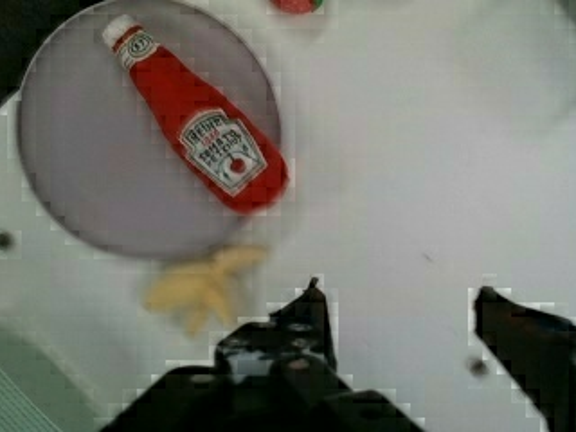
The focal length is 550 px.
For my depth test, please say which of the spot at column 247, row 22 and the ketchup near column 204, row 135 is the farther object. the spot at column 247, row 22
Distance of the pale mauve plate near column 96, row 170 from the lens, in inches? 20.5 inches
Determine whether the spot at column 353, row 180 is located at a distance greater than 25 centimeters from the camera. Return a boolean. true
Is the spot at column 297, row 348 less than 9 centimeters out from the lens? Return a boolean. false
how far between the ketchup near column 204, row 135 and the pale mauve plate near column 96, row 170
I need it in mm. 127 millimeters
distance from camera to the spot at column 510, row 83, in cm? 53.6 centimeters
